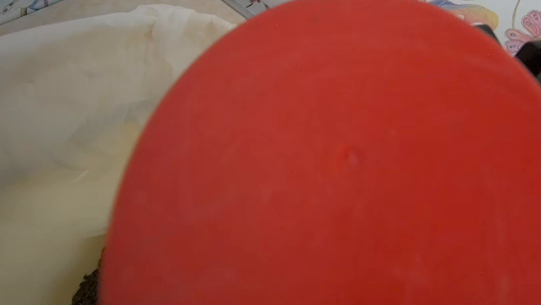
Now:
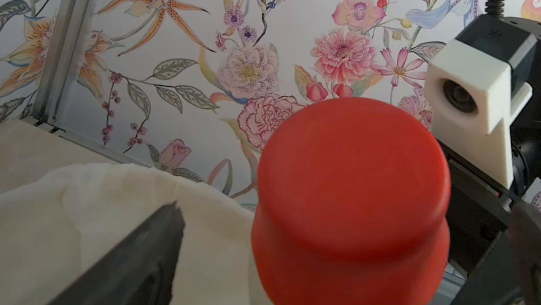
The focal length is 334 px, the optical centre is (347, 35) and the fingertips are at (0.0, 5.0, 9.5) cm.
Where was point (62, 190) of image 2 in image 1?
[151, 25]
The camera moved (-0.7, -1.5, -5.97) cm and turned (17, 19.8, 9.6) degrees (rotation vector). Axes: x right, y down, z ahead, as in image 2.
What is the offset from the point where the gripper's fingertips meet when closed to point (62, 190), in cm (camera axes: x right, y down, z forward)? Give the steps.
In image 1: (151, 25)
Lens distortion: small
Without the rotation = (151, 25) rotated by (-17, -19.8, -9.6) degrees = (-65, 203)
Parallax in x = -65 - 62 = -127 px
Pixels from centre = -65 - 347 = -412 px
Depth = (focal length · move right - pixels from centre · move ahead) / parallax = (334 · (-0.7) - (-412) · (-5.97)) / (-127) = (-233.8 - 2459.64) / (-127) = -2693.44 / (-127) = 21.2 cm
Right of the camera ≈ -18.1 cm
Down from the camera ≈ 9.3 cm
Offset = (right, down, depth) - fingertips = (-18.1, 9.3, 21.2) - (0.0, 5.0, 9.5) = (-18.1, 4.3, 11.7) cm
Is that point where the fingertips would close? no
